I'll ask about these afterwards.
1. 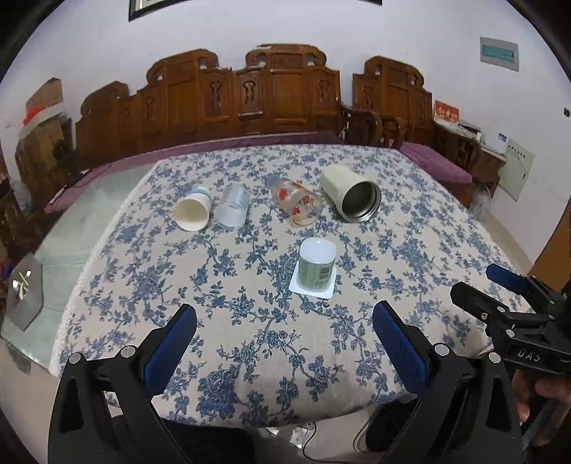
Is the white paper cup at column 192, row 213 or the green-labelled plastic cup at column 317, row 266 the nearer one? The green-labelled plastic cup is closer to the camera.
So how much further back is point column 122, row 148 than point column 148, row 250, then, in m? by 0.82 meters
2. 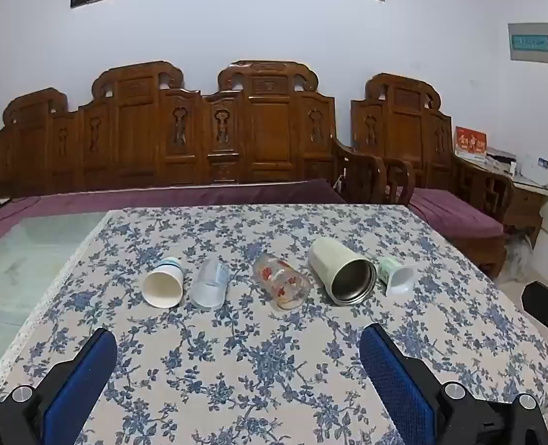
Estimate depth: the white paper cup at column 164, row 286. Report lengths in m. Somewhere near 0.46 meters.
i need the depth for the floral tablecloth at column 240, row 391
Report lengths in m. Its depth is about 0.33 meters.
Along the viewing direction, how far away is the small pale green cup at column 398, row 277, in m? Roughly 0.54 meters.
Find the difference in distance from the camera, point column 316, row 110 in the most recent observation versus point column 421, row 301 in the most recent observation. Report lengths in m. It's 1.00 meters deeper.
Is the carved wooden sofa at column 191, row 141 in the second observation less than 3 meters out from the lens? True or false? True
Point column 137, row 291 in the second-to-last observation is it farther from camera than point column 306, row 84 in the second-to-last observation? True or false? False
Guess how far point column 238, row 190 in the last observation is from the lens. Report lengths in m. Maybe 1.38 meters.
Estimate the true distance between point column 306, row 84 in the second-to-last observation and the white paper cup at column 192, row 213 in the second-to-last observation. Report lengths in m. My estimate is 1.27 meters.
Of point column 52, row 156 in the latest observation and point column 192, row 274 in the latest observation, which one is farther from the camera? Point column 52, row 156 in the latest observation is the more distant one.
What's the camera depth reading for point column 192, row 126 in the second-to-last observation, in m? About 1.21 meters from the camera.
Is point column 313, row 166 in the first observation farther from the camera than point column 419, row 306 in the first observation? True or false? True
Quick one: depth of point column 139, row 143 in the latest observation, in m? 1.43 meters from the camera.
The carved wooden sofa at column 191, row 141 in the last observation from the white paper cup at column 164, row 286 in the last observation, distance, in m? Just about 1.16 meters.
